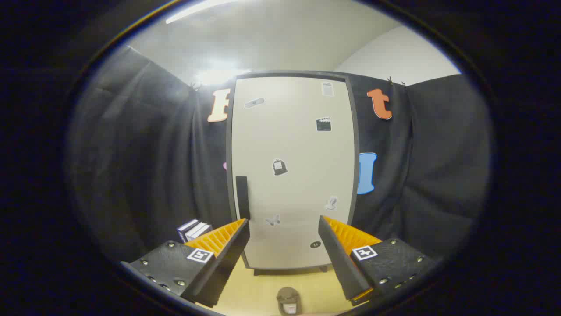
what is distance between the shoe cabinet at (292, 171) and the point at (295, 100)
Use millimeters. Around 244 millimeters
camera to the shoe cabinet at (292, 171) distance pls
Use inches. Around 15.9 inches
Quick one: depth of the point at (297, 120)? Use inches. Around 15.6 inches
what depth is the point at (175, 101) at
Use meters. Around 0.709 meters
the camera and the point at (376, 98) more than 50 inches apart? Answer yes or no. No
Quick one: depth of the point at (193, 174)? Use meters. Around 0.953 meters
